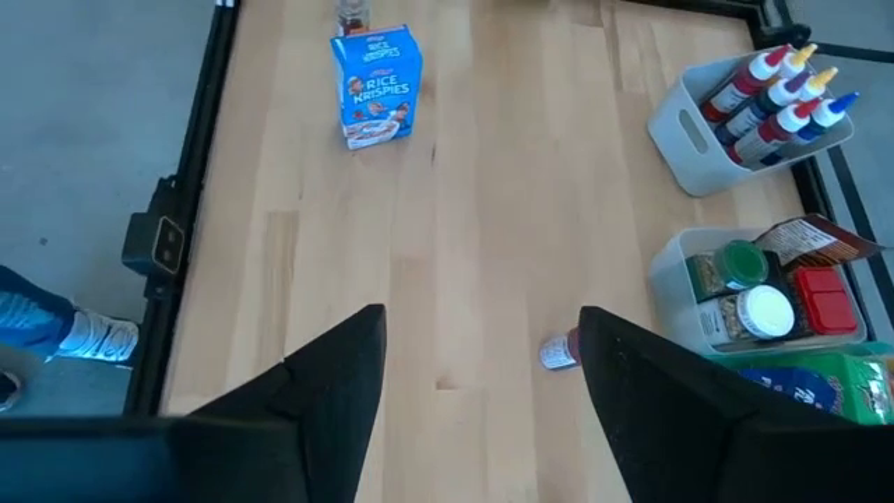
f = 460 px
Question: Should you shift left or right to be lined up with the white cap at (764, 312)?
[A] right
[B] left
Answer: [A] right

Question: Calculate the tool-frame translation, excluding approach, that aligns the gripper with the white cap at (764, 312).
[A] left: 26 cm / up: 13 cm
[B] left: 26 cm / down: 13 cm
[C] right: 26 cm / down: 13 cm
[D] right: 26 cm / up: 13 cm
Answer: [C] right: 26 cm / down: 13 cm

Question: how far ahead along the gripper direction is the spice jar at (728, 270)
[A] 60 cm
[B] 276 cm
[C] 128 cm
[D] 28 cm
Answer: [D] 28 cm

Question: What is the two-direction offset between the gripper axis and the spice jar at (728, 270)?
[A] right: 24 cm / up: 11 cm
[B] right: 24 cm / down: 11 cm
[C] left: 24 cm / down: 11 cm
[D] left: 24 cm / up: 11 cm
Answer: [B] right: 24 cm / down: 11 cm

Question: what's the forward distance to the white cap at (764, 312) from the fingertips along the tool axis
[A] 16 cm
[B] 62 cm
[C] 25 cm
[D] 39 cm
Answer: [C] 25 cm

